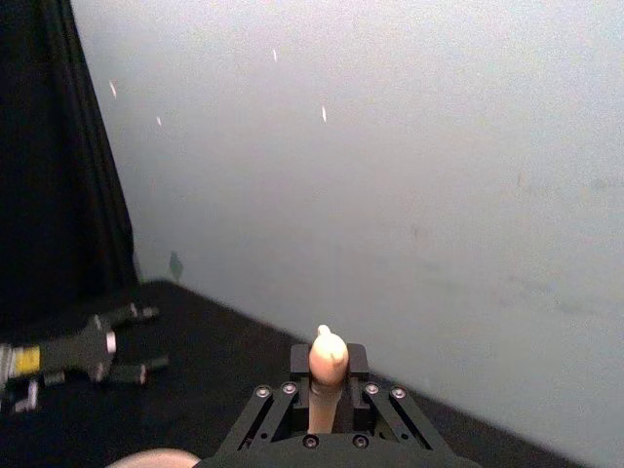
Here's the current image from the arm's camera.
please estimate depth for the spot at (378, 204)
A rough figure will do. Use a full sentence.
The distance between the lens and the spot at (378, 204) is 47 centimeters.

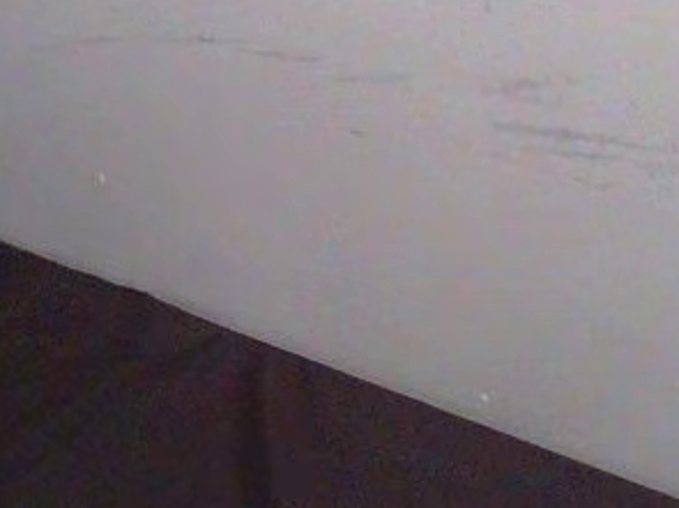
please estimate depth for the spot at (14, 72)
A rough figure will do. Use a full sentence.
The distance between the lens and the spot at (14, 72) is 61 centimeters.

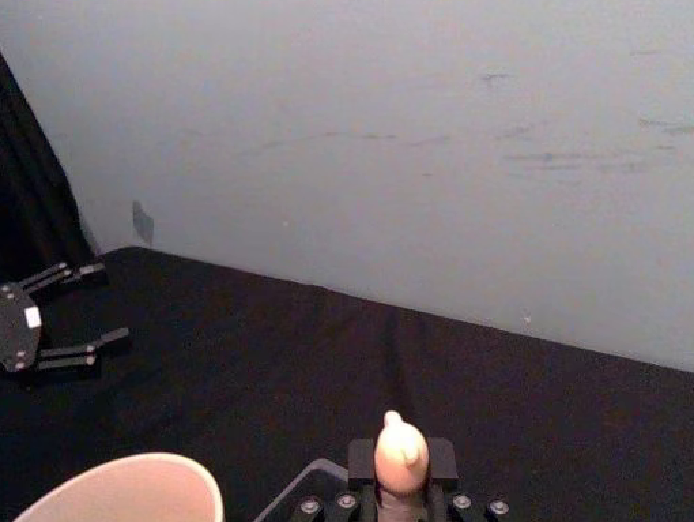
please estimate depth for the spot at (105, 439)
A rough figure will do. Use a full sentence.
The distance between the lens and the spot at (105, 439) is 45 centimeters.

